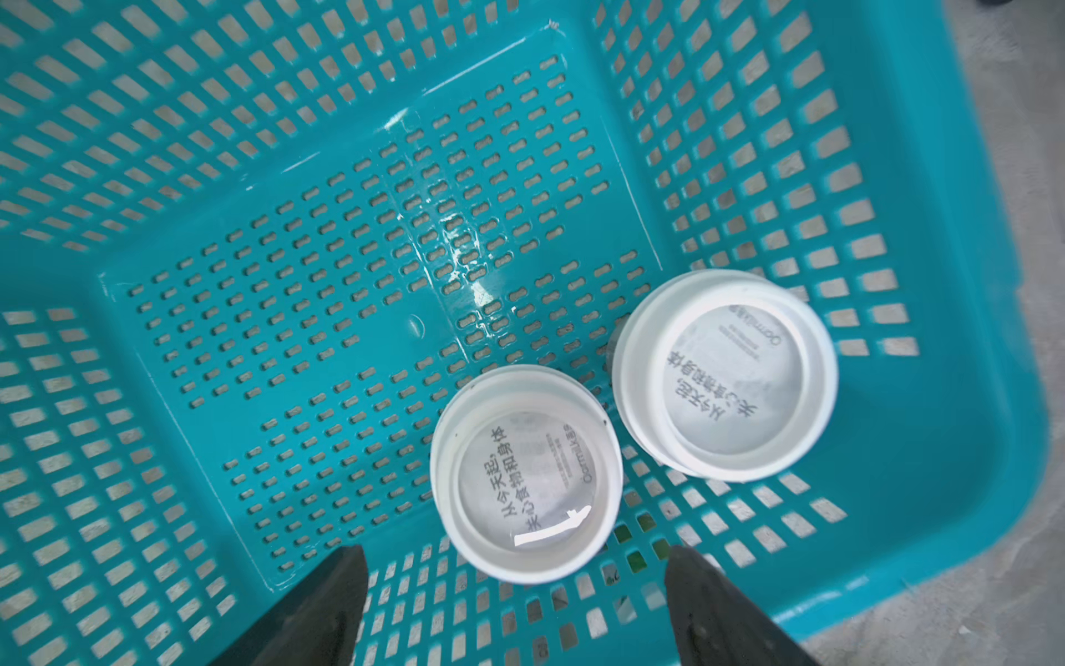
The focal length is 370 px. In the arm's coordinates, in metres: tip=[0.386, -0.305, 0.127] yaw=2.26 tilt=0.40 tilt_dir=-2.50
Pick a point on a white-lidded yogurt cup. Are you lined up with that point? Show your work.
White-lidded yogurt cup: pixel (527, 456)
Where the gripper would land: (516, 490)
Offset right in the picture: about 0.003 m
Offset up in the picture: about 0.012 m
Picture right, in the arm's axes = (cos(yaw), sin(yaw)) = (cos(2.26), sin(2.26)) = (-0.636, 0.772)
Picture up, in the arm's axes = (-sin(yaw), cos(yaw)) = (-0.772, -0.636)
Move = offset right * picture right + offset up * picture up = 0.003 * (-0.636, 0.772) + 0.012 * (-0.772, -0.636) = (-0.011, -0.005) m
Goal = tip + move = (0.386, -0.305) + (-0.011, -0.005) = (0.375, -0.310) m
Length of the move = sqrt((-0.011)^2 + (-0.005)^2) = 0.012 m
Lined up (within 0.02 m)? 0.012 < 0.02, so yes
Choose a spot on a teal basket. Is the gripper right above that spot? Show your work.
Teal basket: pixel (330, 204)
Where the gripper would land: (516, 490)
Offset right in the picture: about -0.093 m
Offset up in the picture: about 0.112 m
Picture right, in the arm's axes = (cos(yaw), sin(yaw)) = (cos(2.26), sin(2.26)) = (-0.636, 0.772)
Picture up, in the arm's axes = (-sin(yaw), cos(yaw)) = (-0.772, -0.636)
Move = offset right * picture right + offset up * picture up = -0.093 * (-0.636, 0.772) + 0.112 * (-0.772, -0.636) = (-0.027, -0.143) m
Goal = tip + move = (0.386, -0.305) + (-0.027, -0.143) = (0.359, -0.448) m
Length of the move = sqrt((-0.027)^2 + (-0.143)^2) = 0.146 m
Lined up (within 0.02 m)? 0.146 >= 0.02, so no
